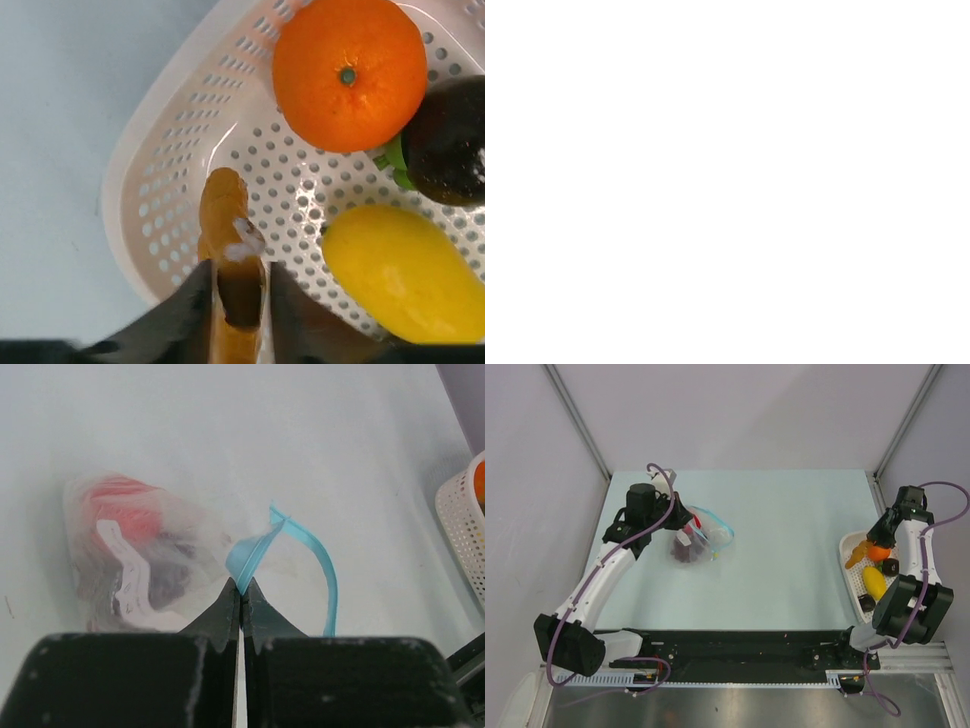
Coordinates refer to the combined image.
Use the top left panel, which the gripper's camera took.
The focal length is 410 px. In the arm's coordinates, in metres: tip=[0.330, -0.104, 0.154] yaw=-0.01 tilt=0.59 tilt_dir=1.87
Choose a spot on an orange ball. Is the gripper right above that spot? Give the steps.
Orange ball: pixel (349, 71)
Spot straight below the gripper: (241, 267)
Gap right in the picture ≈ 0.035 m
Gap up in the picture ≈ 0.069 m
Picture right, in the arm's axes = (cos(yaw), sin(yaw)) = (cos(-0.01), sin(-0.01)) = (1.000, -0.010)
Picture up, in the arm's axes = (-sin(yaw), cos(yaw)) = (0.010, 1.000)
Move = gap right * picture right + gap up * picture up = 0.035 * (1.000, -0.010) + 0.069 * (0.010, 1.000) = (0.036, 0.069) m
Goal = tip + move = (0.330, -0.104) + (0.036, 0.069) = (0.366, -0.035) m
Distance to move = sqrt(0.036^2 + 0.069^2) = 0.078 m
Lined up (within 0.02 m)? 0.078 >= 0.02, so no
